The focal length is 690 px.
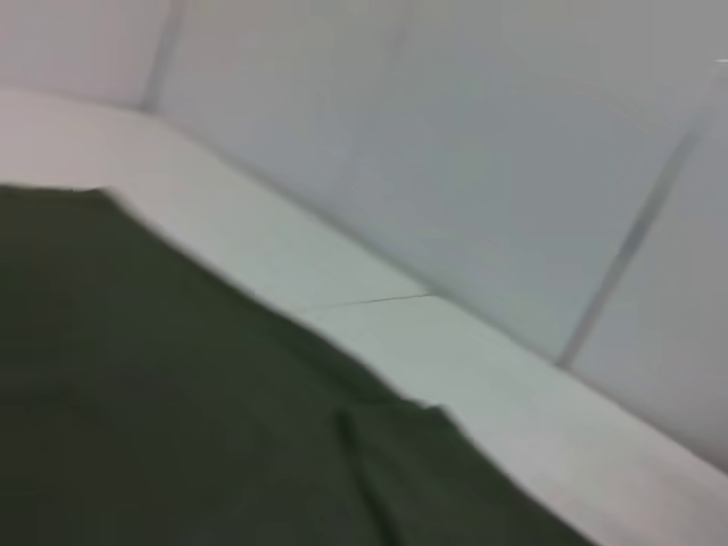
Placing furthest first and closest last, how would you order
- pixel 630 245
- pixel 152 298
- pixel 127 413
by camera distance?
pixel 630 245 > pixel 152 298 > pixel 127 413

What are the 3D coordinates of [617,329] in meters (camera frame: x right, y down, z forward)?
(0.297, 0.060, 0.795)

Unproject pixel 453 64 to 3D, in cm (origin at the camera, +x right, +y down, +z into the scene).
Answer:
(12.3, -27.0, 88.3)

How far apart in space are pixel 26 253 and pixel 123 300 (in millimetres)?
81

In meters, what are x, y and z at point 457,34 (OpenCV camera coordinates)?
(0.128, -0.305, 0.878)

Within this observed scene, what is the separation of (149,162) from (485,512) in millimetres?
636

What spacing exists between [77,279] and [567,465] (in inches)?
16.50

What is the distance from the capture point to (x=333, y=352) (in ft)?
1.87

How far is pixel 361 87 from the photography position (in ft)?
3.14

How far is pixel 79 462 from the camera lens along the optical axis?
0.34m

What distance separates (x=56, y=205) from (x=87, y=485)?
0.37 meters

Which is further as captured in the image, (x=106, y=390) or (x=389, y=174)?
(x=389, y=174)

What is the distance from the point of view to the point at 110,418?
383 millimetres

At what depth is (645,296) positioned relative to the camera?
0.78 meters

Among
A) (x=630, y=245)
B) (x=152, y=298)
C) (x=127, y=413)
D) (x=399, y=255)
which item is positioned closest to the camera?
(x=127, y=413)

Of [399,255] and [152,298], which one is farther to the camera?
[399,255]

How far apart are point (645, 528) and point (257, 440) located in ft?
1.06

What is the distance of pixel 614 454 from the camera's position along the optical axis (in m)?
0.66

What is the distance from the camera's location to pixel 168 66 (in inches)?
44.54

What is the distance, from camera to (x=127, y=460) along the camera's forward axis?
0.36 meters

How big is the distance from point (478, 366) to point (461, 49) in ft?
1.35

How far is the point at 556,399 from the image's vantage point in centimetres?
72.5

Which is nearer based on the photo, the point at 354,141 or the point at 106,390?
the point at 106,390
